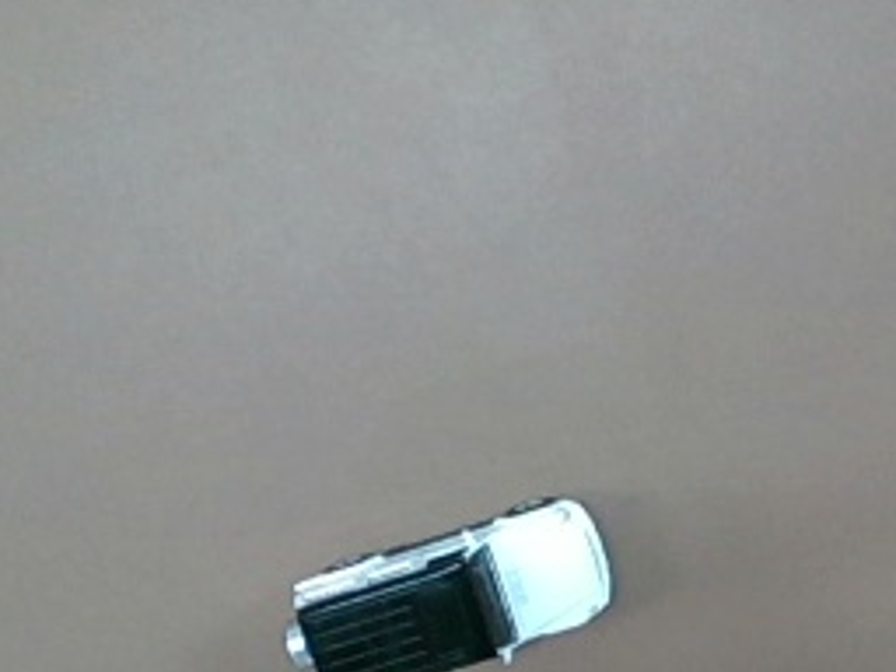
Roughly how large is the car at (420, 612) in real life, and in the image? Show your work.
Physical size ≈ 12.9 cm
Edge pixels: (292, 653), (603, 556)
Size in pixels = √((603 - 292)² + (653 - 556)²) = 326 px
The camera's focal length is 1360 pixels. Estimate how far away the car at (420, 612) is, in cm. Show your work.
Distance from the camera = focal length × physical size / size in pixels = 1360 × 12.9 / 326 = 53.8 cm
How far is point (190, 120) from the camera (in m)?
0.549
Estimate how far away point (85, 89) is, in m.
0.547
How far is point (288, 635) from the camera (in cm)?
54.1
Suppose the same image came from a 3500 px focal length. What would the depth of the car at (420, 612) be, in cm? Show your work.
Distance from the camera = focal length × physical size / size in pixels = 3500 × 12.9 / 326 = 138.5 cm
